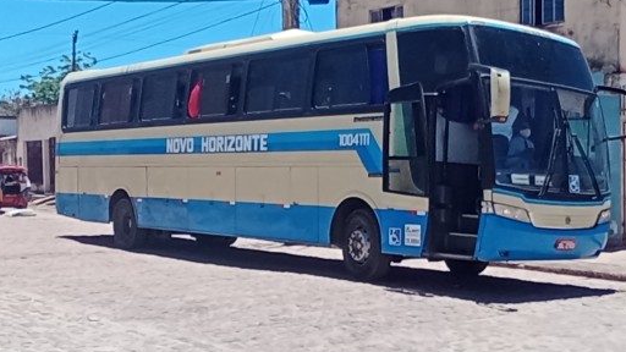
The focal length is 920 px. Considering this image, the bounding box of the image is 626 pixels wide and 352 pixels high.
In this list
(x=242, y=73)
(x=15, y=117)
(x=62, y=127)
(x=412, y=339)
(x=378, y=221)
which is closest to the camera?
(x=412, y=339)

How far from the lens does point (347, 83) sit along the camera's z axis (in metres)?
13.5

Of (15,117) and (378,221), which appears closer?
(378,221)

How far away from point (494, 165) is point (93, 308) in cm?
519

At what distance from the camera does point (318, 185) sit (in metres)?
14.0

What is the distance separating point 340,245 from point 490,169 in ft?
10.2

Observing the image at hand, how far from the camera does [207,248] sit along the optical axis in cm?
1902

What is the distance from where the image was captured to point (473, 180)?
12201 millimetres

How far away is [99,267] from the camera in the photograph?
15497 millimetres

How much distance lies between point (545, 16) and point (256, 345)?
52.6 ft

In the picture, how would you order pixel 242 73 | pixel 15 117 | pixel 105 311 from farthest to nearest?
pixel 15 117 > pixel 242 73 > pixel 105 311

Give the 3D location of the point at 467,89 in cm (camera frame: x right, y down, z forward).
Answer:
(200, -112, 1199)

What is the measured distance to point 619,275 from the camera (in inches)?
559

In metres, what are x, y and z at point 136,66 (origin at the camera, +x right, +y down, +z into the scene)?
(-3.55, -2.20, 18.50)

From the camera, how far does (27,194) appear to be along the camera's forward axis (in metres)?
34.6

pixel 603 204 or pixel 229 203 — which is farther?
pixel 229 203

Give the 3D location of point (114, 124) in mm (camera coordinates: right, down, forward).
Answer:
(-4085, -1068, 18945)

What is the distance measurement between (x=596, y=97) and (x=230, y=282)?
574 cm

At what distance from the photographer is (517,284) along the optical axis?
44.4ft

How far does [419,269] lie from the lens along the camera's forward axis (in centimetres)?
1528

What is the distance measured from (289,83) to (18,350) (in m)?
7.17

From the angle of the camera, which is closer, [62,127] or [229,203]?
[229,203]

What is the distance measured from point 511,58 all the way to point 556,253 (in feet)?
8.49
